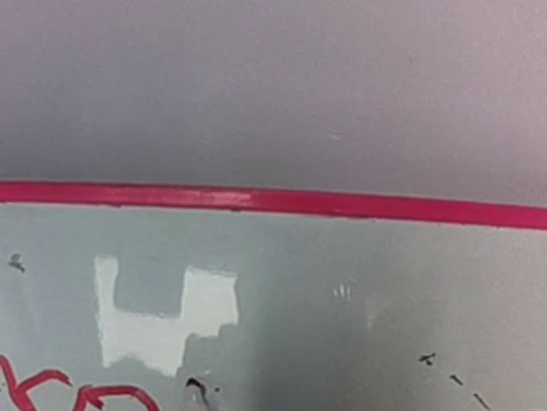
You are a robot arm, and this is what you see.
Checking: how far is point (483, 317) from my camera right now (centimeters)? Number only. 14.6
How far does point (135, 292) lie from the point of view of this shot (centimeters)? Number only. 14.7
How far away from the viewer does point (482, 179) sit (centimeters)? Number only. 51.4
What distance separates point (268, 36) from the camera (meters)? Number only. 0.490
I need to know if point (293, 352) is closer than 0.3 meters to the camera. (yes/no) Yes.
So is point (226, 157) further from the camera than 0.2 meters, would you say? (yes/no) Yes.
